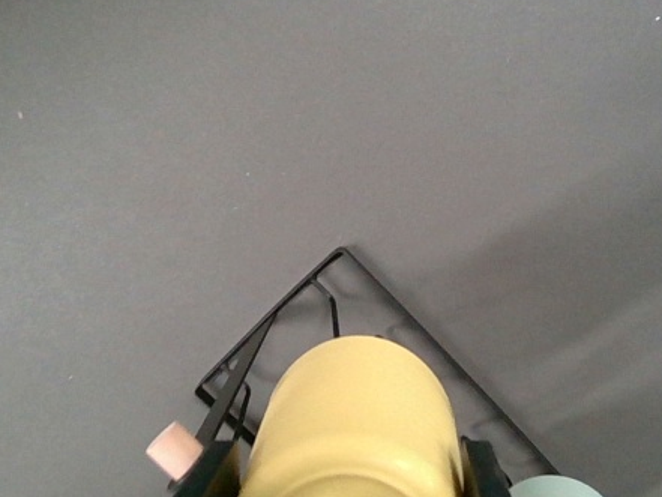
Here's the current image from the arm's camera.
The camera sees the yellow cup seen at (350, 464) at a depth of 13 centimeters.
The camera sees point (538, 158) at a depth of 34 centimeters.
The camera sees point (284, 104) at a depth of 35 centimeters.
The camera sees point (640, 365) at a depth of 36 centimeters.
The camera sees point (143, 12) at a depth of 34 centimeters.
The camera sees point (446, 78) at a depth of 34 centimeters.
